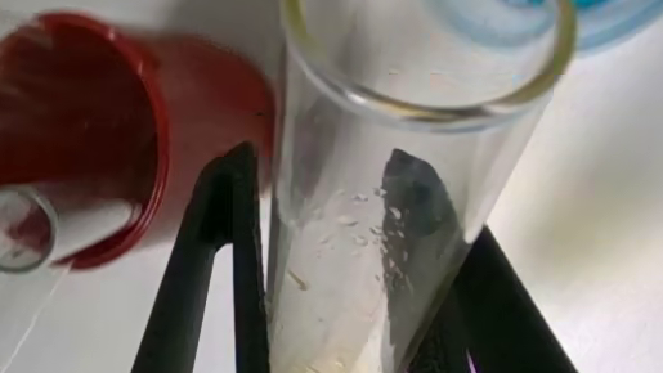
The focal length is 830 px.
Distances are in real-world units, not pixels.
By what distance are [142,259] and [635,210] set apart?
0.20m

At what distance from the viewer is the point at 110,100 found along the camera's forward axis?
0.964ft

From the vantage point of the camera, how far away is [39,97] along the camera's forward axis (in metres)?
0.28

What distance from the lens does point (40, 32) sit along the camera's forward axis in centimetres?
25.6

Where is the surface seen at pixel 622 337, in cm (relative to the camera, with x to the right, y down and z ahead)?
(9.7, 5.1, 28.6)

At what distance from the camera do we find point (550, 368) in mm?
89

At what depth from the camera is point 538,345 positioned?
0.300 feet

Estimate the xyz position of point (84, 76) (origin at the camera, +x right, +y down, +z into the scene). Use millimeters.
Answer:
(-86, -38, 281)

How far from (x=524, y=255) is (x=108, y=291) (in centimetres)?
18.8

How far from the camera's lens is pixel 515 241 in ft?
0.98

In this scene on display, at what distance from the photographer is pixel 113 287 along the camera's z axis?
0.37m

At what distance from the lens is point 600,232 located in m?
0.29
